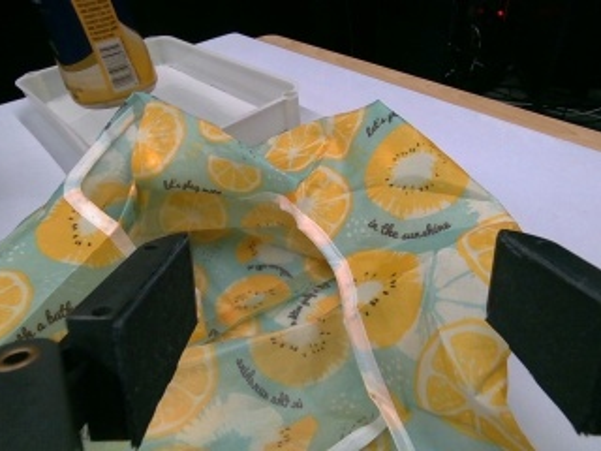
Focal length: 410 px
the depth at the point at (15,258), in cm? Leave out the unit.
17.1

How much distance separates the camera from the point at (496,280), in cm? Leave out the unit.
9.2

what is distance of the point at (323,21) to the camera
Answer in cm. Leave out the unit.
148.7

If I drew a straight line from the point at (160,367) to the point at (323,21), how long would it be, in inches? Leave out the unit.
63.5

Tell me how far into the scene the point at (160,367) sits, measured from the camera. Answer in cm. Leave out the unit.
7.6

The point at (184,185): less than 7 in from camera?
no

